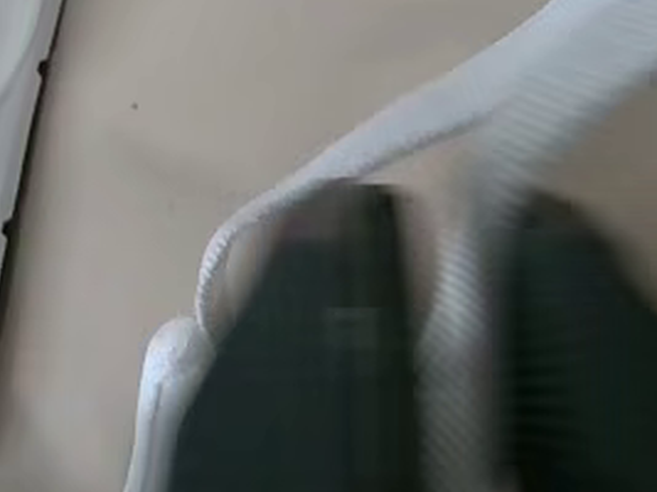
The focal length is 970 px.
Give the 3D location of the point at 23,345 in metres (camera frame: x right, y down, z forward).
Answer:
(-0.088, 0.028, 0.283)

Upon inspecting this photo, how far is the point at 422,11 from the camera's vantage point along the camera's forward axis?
0.493 feet

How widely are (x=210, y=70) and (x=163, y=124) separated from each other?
0.074 ft

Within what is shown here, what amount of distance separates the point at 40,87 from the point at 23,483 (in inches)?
4.54

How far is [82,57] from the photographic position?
268 mm

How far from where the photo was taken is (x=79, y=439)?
0.246 meters

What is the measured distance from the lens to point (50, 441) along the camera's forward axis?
0.851ft

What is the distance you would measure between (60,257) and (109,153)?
3.7 cm

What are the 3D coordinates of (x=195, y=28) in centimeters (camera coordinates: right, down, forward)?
(-3.0, -4.9, 21.5)

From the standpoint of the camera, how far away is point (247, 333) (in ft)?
0.232

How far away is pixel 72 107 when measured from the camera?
0.269m

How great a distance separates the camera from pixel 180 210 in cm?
21.3

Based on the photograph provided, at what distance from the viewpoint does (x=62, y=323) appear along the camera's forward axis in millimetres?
260

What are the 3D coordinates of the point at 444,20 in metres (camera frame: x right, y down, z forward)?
(0.018, -0.034, 0.145)

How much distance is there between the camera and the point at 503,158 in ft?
0.334
